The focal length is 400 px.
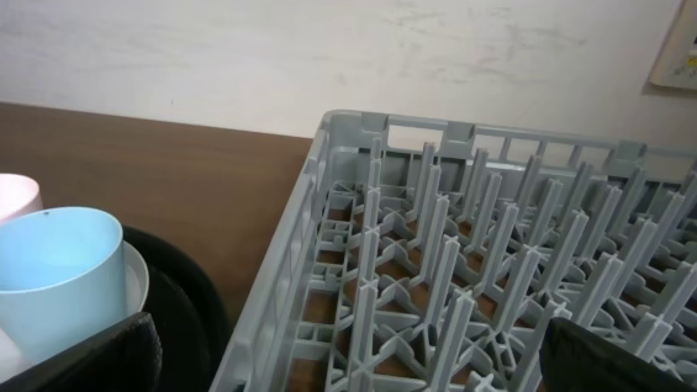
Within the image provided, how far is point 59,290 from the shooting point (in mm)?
205

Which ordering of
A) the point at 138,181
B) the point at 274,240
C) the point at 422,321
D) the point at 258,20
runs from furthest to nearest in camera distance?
the point at 258,20 > the point at 138,181 > the point at 422,321 > the point at 274,240

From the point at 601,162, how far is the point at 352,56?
349 millimetres

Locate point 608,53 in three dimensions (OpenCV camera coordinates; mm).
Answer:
(347, -190, 526)

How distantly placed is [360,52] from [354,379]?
0.444 metres

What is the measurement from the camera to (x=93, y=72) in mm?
621

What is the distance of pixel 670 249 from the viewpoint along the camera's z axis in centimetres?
39.6

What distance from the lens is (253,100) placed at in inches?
24.23

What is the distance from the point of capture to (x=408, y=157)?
457 millimetres

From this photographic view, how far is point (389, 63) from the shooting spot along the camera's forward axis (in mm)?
565

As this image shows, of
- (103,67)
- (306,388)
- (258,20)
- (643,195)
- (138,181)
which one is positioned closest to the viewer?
(306,388)

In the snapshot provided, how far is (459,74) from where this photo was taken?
1.845 feet

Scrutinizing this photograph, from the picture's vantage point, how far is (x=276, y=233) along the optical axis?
0.243m

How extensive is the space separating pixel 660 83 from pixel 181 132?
688 mm

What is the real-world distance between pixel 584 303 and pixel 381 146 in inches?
10.03

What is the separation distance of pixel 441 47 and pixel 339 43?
14.0cm

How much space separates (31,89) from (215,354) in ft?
2.093

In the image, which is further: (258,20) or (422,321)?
(258,20)

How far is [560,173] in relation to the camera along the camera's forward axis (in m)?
0.440

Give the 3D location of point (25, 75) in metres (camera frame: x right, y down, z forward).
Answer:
(-0.524, -0.195, 0.638)

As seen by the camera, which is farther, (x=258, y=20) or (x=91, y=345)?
(x=258, y=20)

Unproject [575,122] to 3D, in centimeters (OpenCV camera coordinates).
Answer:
(33.1, -10.7, 57.8)

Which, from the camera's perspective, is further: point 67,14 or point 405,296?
point 67,14
